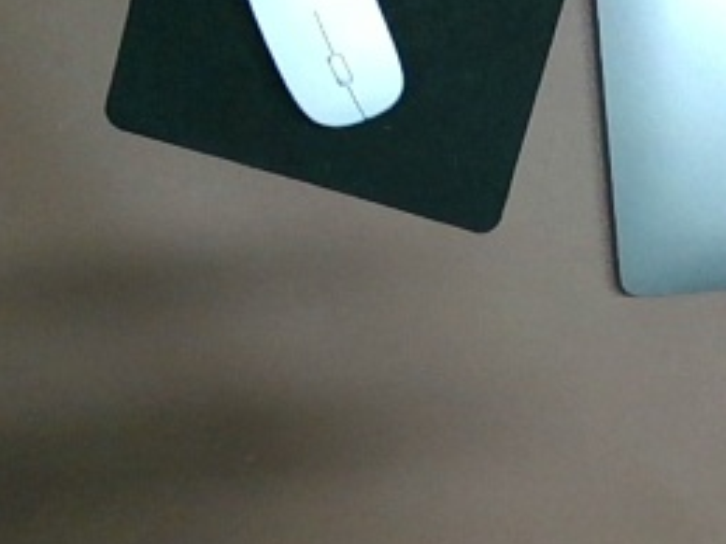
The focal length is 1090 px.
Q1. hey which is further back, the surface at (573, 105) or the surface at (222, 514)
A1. The surface at (222, 514) is more distant.

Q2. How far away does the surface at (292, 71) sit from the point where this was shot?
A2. Its depth is about 20.8 inches.

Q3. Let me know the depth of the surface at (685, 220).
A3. Close to 20.6 inches.

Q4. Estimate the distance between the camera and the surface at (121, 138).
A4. I'd say 22.5 inches.

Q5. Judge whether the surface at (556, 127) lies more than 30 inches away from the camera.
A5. no

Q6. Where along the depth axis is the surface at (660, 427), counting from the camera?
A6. Close to 21.8 inches.

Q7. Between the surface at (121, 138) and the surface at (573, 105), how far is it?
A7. ~9.0 inches

